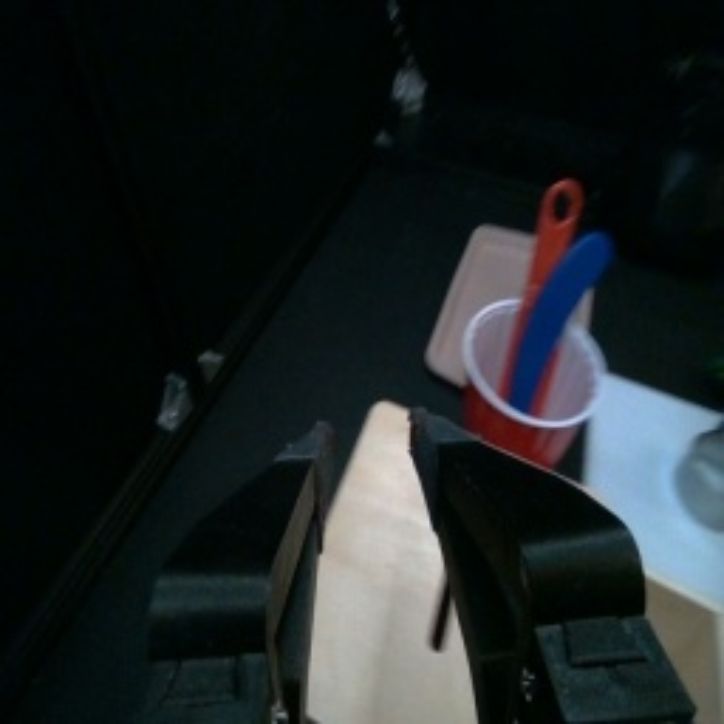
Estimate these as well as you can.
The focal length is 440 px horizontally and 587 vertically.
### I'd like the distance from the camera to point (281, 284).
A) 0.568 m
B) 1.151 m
A)

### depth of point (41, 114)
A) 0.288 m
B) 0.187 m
A)

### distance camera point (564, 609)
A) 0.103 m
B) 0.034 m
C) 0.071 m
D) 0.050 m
C)

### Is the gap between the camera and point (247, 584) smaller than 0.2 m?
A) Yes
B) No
A)

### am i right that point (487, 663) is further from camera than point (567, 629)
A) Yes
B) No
A)

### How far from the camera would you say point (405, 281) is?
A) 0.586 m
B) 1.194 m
A)

